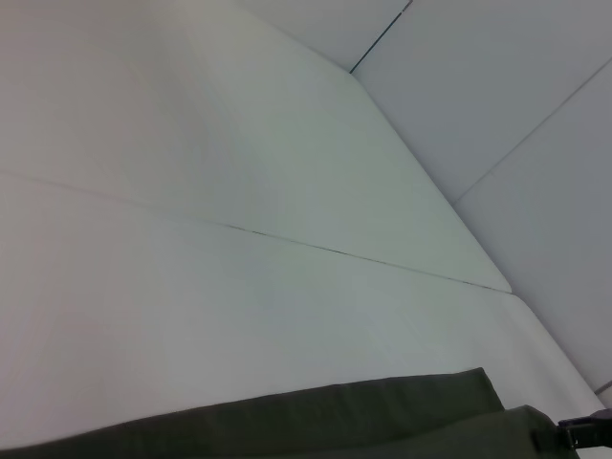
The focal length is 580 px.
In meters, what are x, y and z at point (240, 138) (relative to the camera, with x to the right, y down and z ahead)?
(-0.064, -0.103, 0.634)

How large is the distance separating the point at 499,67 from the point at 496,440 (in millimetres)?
708

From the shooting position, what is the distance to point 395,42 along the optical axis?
1.18 m

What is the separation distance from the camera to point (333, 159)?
2.599 feet

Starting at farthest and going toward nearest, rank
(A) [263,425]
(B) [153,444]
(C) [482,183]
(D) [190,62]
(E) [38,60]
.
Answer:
1. (C) [482,183]
2. (D) [190,62]
3. (E) [38,60]
4. (A) [263,425]
5. (B) [153,444]

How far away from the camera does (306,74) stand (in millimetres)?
1001

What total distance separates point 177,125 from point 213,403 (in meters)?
0.30

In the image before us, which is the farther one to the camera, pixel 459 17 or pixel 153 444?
pixel 459 17

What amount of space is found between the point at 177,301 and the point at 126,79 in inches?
10.56

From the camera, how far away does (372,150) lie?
946 millimetres

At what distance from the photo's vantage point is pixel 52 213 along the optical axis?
0.36 metres

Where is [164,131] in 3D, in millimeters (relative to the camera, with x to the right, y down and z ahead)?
(-122, -92, 530)

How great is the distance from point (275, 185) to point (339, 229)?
0.09m

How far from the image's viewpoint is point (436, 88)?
1.10m

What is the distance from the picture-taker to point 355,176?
0.80 metres

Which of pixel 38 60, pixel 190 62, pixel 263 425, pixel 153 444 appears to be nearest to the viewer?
pixel 153 444

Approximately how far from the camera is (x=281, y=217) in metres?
0.57

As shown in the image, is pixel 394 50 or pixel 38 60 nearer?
pixel 38 60

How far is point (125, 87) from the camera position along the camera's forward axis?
1.771ft

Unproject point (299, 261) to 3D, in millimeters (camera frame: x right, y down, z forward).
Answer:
(0, 26, 529)

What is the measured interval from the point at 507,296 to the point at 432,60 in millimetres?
486

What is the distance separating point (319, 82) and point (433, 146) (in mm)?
246

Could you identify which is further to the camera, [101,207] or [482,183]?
[482,183]
